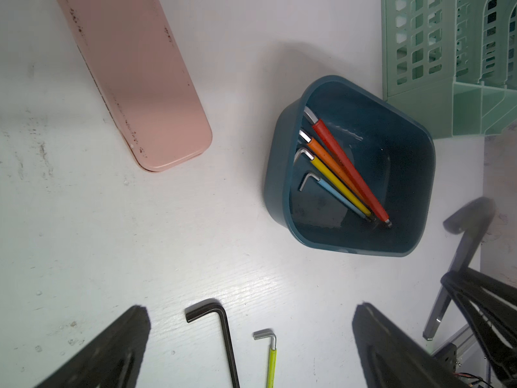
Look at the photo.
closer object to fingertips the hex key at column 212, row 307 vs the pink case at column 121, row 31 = the hex key
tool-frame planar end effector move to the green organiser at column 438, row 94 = 247mm to the right / 65mm up
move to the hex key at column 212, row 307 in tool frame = 44mm to the left / 127mm down / 97mm forward
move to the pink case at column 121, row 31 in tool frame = 101mm to the left / 115mm up / 140mm forward
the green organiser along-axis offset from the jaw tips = 250mm
